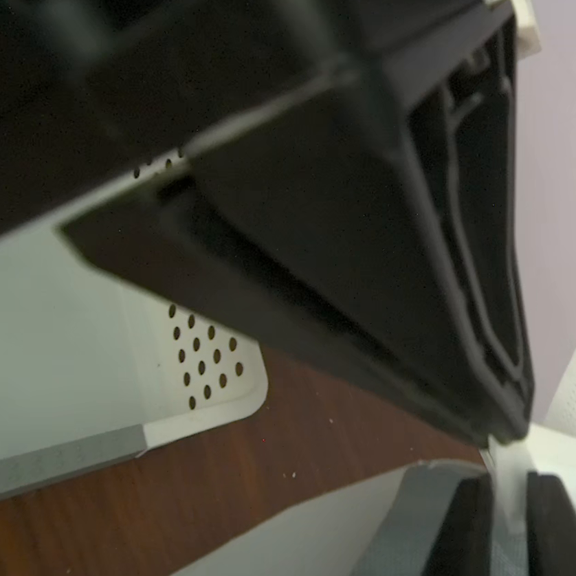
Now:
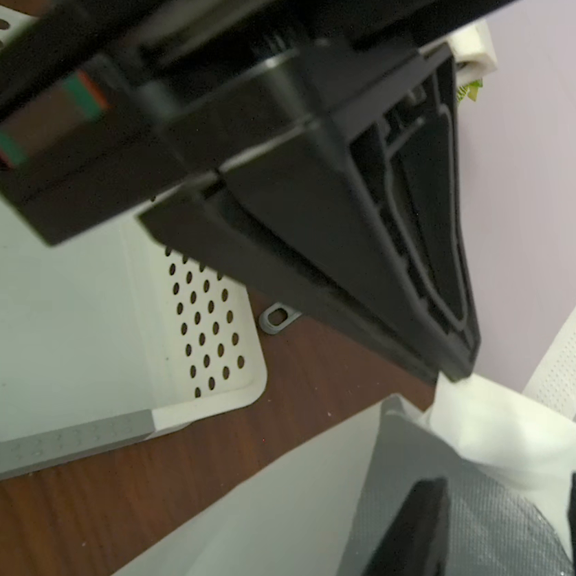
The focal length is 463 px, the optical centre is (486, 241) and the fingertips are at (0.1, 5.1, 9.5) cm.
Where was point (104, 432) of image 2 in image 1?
[89, 452]
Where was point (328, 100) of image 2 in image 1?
[374, 35]
